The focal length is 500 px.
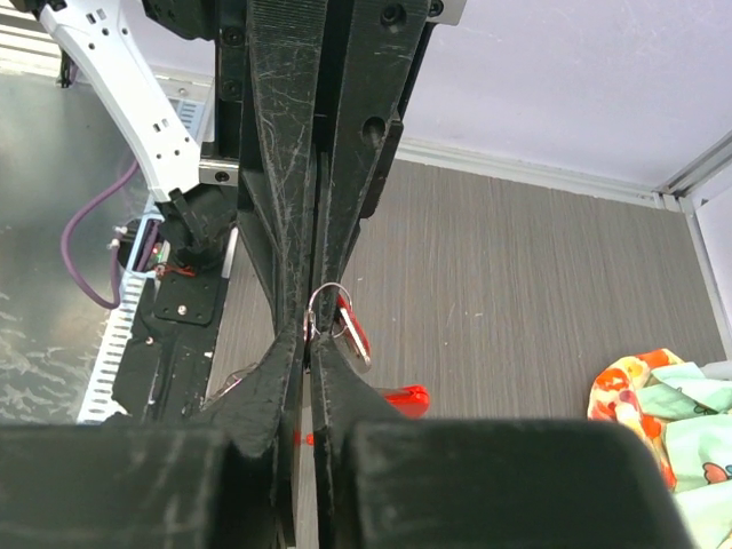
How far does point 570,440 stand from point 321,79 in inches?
5.60

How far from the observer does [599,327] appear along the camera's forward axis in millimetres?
720

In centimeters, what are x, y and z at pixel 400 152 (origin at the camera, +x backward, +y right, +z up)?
(-79.7, 5.3, 19.3)

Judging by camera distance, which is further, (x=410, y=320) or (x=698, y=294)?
(x=698, y=294)

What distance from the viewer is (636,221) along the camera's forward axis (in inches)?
32.77

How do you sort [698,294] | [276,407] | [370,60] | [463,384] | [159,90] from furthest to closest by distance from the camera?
[698,294] → [463,384] → [159,90] → [370,60] → [276,407]

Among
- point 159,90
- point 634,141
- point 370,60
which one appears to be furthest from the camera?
point 634,141

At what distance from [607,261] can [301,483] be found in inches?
21.86

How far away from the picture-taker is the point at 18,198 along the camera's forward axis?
1.948 feet

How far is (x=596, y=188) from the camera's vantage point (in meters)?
0.86

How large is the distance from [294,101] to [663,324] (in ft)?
2.49

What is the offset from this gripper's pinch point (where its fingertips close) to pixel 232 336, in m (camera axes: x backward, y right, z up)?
(-0.435, -0.143, -0.055)

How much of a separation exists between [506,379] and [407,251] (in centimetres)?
21.2

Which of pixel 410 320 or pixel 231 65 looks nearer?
pixel 231 65

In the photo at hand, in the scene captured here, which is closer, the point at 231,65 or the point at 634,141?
the point at 231,65

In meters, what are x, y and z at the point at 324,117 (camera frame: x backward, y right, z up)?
(-0.159, -0.014, 0.051)

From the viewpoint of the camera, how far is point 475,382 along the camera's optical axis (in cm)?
63.5

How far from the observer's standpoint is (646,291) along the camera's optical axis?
77.1cm

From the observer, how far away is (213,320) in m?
0.58

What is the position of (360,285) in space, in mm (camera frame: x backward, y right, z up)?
(-658, -9, -15)

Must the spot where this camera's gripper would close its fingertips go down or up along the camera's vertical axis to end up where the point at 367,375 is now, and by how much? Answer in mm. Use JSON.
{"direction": "down", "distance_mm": 103}

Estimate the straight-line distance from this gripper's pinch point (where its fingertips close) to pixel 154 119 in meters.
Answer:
0.40

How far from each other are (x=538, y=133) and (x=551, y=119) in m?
0.03

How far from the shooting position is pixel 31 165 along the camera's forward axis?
0.62 m

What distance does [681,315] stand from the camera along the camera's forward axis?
76.4 centimetres

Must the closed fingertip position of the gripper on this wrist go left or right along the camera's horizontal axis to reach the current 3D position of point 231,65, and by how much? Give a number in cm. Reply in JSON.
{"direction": "left", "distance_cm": 2.7}

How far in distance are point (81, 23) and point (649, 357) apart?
719mm
